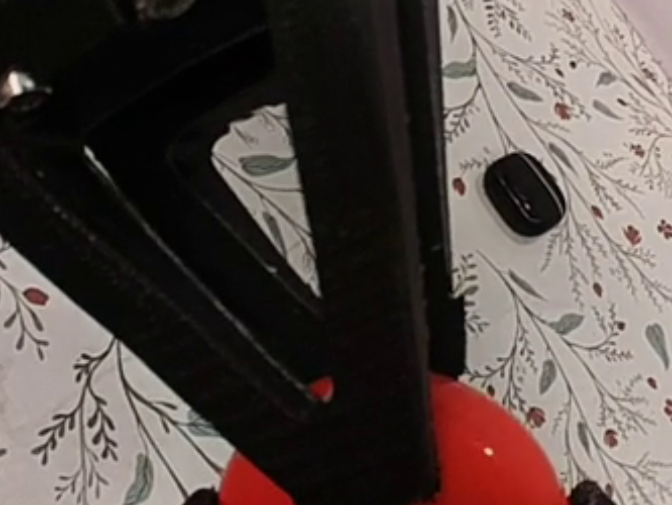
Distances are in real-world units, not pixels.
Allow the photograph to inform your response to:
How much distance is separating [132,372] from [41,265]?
8.72 inches

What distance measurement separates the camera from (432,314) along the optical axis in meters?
0.099

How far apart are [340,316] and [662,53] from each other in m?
0.646

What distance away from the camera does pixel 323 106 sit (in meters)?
0.064

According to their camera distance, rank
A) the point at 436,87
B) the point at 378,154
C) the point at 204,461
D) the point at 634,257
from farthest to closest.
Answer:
the point at 634,257 → the point at 204,461 → the point at 436,87 → the point at 378,154

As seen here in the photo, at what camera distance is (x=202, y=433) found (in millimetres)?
287

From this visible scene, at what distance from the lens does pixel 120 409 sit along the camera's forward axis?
0.916ft

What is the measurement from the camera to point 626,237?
0.443 m

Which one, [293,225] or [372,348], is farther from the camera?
[293,225]

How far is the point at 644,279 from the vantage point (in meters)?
0.430

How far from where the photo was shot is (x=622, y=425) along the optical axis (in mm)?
369

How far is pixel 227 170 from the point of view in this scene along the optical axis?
351mm

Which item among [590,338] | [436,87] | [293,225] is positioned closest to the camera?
[436,87]

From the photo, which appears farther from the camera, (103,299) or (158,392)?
(158,392)

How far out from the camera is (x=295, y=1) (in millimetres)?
61

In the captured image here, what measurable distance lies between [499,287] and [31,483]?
262mm

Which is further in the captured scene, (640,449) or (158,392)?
(640,449)

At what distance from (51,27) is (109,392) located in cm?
23.9

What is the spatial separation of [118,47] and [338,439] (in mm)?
50

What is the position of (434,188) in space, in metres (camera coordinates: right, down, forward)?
(0.014, -0.009, 0.097)

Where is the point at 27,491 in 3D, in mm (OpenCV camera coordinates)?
(-124, 98, 248)

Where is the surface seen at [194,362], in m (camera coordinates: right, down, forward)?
(-0.017, 0.013, 0.080)

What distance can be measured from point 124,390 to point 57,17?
0.788 feet
